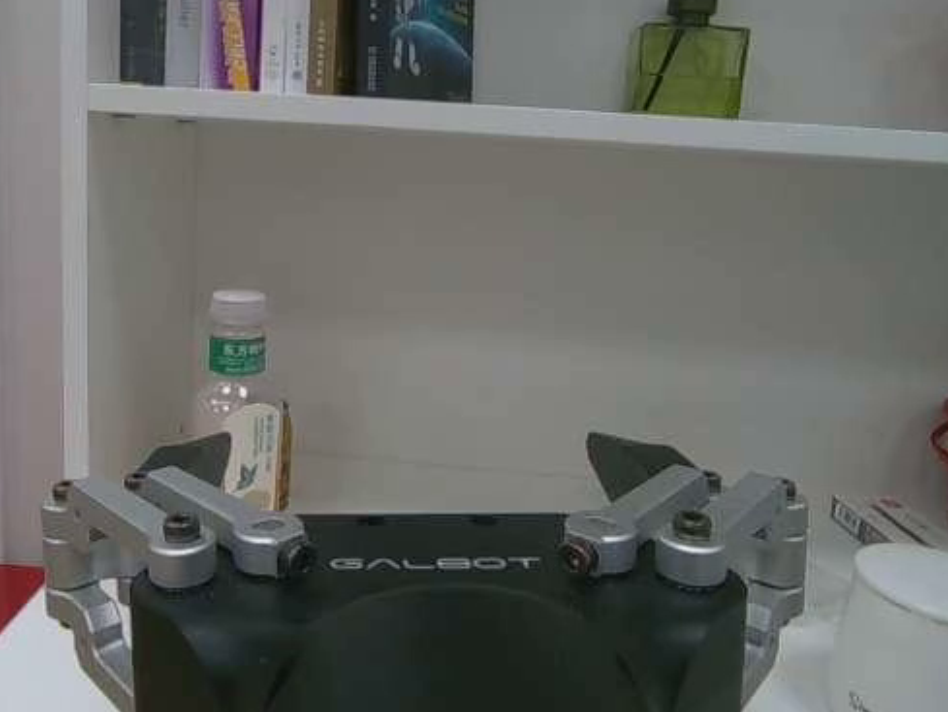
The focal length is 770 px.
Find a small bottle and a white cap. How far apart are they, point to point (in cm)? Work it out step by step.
Small bottle: at (689, 76), depth ≈ 63.1 cm
White cap: at (241, 311), depth ≈ 52.4 cm
Offset in the image plane ≈ 39.9 cm
Depth offset = 63.1 - 52.4 = 10.7 cm
Straight-line distance = sqrt(offset in the image plane^2 + depth offset^2) = sqrt(39.9^2 + 10.7^2) = 41.3 cm
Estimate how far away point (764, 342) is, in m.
0.70
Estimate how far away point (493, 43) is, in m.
0.67
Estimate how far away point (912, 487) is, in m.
0.70
